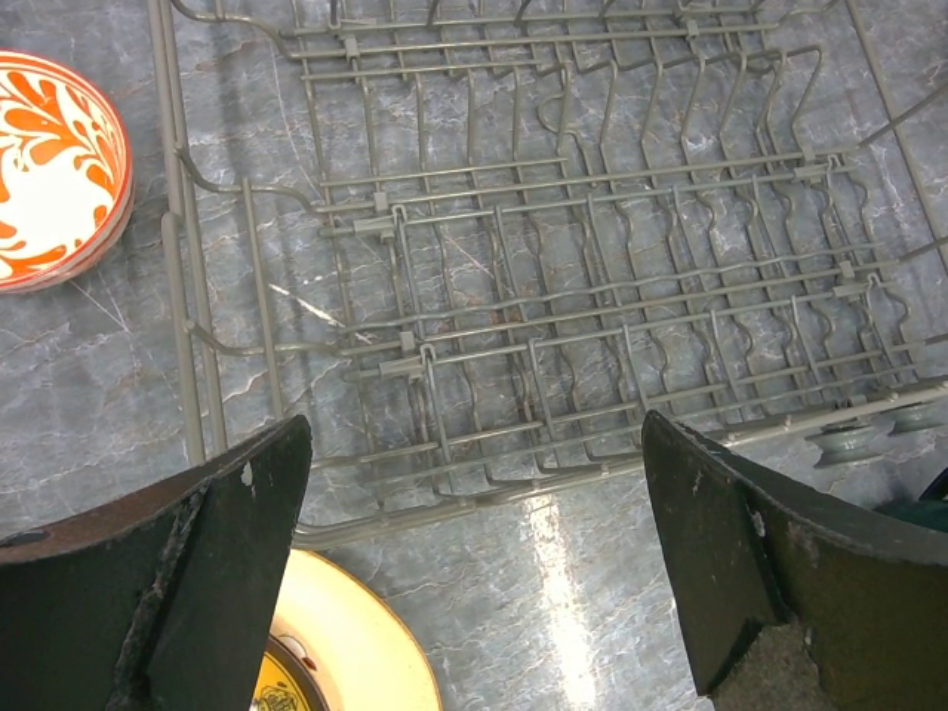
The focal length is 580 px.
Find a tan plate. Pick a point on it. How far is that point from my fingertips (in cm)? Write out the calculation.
Where the fingertips would meet: at (475, 430), depth: about 14.9 cm
Tan plate: at (366, 665), depth: about 26.9 cm
Ahead = object depth - fingertip depth = 26.9 - 14.9 = 12.0 cm
Right of the fingertips: about -5.2 cm
Down from the fingertips: about 12.5 cm
Distance = sqrt(ahead^2 + right^2 + down^2) = sqrt(12.0^2 + (-5.2)^2 + 12.5^2) = 18.1 cm
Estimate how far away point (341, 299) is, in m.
0.324
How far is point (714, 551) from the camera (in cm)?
10.4
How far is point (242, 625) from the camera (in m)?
0.107
